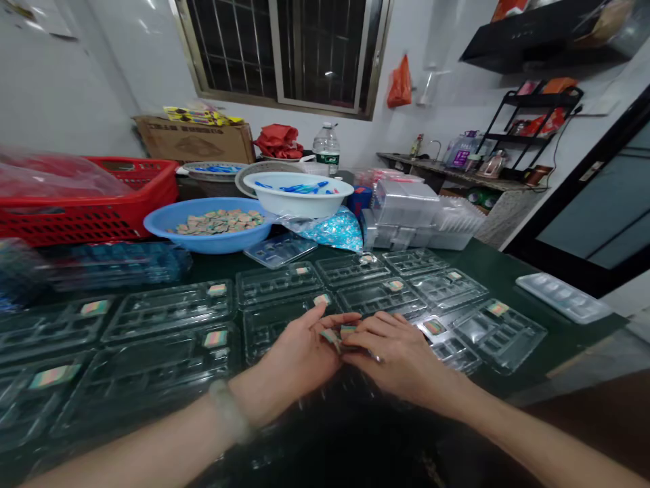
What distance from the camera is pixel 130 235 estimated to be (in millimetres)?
587

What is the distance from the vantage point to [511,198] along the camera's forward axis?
1.208 meters

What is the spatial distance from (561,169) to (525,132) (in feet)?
1.318

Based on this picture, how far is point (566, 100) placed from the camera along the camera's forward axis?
0.962m

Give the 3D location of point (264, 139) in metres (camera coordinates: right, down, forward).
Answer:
(-0.313, -0.751, 1.202)

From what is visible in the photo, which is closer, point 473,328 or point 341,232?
point 473,328

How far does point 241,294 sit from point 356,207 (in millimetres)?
470

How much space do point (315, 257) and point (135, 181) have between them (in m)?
0.553

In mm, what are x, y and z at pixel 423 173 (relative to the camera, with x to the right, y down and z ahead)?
(827, -794, 1651)

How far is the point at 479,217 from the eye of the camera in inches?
18.22

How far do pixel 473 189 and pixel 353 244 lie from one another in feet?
5.042

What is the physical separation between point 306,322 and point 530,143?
194.3 centimetres

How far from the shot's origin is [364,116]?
193.4 cm

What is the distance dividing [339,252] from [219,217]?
14.09 inches

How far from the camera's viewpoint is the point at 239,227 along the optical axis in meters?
0.604

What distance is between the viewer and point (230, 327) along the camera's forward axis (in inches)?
14.47

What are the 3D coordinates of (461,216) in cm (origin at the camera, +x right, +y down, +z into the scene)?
(33.8, -9.1, 48.0)

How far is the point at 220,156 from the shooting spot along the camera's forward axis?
44.77 inches

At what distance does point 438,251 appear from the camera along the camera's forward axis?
590 mm
